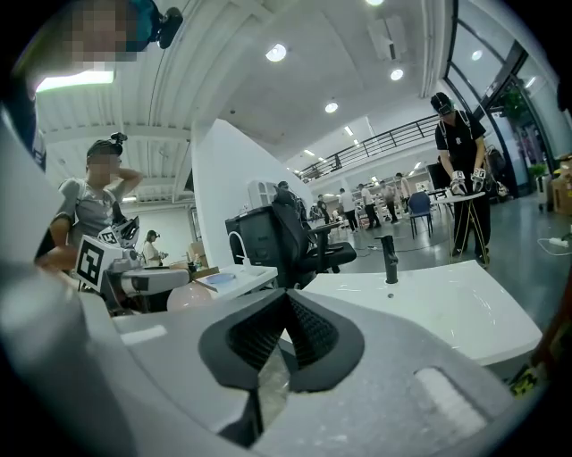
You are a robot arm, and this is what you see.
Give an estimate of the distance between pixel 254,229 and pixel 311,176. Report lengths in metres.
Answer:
5.791 m.
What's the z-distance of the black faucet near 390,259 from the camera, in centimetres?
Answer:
35.2 cm.
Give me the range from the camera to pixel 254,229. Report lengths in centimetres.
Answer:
141.2 cm.
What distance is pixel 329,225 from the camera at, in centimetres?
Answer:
90.7 cm.
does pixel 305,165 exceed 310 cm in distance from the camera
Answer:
Yes.
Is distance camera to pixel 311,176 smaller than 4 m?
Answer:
No.
